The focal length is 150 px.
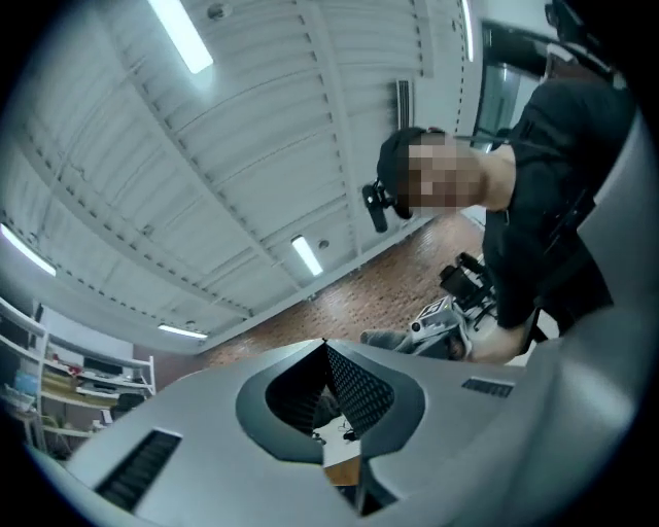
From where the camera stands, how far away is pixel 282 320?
376.4cm

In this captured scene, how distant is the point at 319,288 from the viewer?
13.144 ft

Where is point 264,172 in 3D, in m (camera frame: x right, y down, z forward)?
(-0.836, -1.173, 1.730)

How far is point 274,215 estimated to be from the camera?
2.280 metres

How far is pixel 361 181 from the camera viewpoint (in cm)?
256.1

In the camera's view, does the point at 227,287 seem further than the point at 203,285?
Yes

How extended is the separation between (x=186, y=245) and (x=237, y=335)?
116.32 inches

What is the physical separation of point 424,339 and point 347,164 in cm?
242.5

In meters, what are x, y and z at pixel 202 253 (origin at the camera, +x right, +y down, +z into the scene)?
(-2.034, -0.167, 2.078)

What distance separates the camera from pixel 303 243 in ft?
7.698

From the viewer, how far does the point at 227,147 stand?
1294 mm

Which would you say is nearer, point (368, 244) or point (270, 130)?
point (270, 130)

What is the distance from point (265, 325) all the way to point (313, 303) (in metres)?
1.434

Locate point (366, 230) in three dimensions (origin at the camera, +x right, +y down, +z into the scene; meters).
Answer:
(0.863, -0.812, 3.591)

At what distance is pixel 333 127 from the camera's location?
165.4cm

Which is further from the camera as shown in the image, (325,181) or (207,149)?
(325,181)

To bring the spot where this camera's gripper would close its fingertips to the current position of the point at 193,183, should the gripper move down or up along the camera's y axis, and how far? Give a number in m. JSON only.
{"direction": "up", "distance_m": 0.903}

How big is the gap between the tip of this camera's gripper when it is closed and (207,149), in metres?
2.153

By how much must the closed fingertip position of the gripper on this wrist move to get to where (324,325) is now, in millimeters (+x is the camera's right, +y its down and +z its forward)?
(-121, 1396, 3387)

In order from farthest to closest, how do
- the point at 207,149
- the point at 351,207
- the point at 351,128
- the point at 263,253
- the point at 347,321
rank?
the point at 347,321 → the point at 351,207 → the point at 263,253 → the point at 351,128 → the point at 207,149

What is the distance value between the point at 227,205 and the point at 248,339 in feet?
11.312

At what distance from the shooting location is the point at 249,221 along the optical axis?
2142mm

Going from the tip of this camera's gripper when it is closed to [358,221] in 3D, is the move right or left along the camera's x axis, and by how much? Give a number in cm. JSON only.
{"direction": "right", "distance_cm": 61.7}

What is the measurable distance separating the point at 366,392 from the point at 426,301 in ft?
13.007

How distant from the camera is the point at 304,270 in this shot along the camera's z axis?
11.970ft

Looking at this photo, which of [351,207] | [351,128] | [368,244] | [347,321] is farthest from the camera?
[368,244]

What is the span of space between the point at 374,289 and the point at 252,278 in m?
2.827
